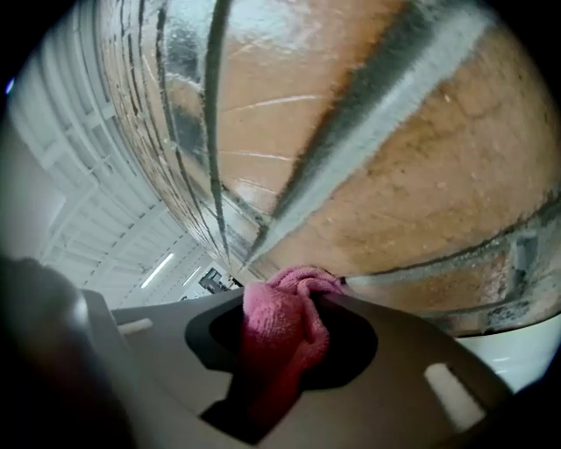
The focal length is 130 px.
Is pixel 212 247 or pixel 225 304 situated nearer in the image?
pixel 225 304

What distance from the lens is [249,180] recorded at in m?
0.07

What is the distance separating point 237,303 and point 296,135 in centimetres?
9.0

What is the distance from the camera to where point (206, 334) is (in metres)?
0.04

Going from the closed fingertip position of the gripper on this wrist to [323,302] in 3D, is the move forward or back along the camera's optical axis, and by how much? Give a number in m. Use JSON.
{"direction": "back", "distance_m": 0.031}

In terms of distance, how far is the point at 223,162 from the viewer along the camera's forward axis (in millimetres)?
75

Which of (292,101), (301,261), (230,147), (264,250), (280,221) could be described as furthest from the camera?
(264,250)

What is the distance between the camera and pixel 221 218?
15.6 centimetres

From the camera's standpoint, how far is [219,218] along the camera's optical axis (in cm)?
16.0

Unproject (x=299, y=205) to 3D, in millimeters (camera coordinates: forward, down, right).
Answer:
(66, -9, 8)

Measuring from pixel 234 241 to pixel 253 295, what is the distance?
0.446ft

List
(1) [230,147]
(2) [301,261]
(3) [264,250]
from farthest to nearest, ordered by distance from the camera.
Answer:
(3) [264,250] > (2) [301,261] > (1) [230,147]

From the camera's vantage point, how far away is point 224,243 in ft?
0.82

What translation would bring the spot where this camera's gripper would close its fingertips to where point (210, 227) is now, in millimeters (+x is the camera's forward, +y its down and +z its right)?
(125, -44, -129)

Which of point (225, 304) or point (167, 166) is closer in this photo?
point (225, 304)

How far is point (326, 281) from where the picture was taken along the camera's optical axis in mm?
95

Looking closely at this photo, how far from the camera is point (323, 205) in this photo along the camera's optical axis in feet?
0.19

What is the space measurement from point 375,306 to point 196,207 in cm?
24.9

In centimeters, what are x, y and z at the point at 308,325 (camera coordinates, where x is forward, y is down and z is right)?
(6.8, 6.2, 1.6)

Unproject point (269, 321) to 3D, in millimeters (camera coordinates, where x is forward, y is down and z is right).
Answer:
(61, 53, -7)

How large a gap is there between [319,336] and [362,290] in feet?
0.17

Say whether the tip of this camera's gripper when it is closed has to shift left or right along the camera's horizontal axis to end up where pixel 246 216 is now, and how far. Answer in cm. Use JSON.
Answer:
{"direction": "left", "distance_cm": 2.3}

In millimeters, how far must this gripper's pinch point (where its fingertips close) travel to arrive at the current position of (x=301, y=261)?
30

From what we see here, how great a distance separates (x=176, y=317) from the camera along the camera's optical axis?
0.05 meters

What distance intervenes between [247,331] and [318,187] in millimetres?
83

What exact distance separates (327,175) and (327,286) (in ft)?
0.27

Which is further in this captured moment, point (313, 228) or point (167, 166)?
point (167, 166)
